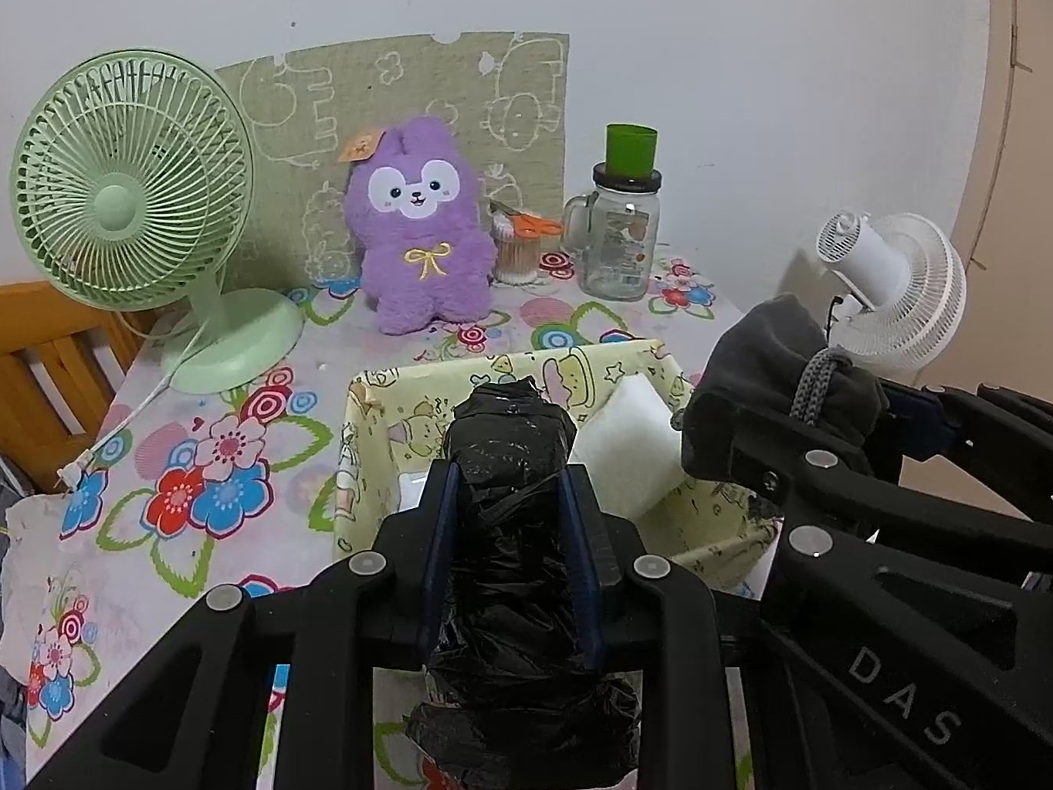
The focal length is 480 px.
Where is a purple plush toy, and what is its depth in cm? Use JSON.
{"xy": [410, 203], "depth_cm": 42.9}
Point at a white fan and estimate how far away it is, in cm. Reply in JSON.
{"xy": [903, 273], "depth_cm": 53.3}
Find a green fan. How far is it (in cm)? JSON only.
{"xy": [131, 182], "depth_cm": 23.4}
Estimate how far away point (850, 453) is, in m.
0.076
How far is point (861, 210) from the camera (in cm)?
69.3
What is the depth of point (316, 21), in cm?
37.6
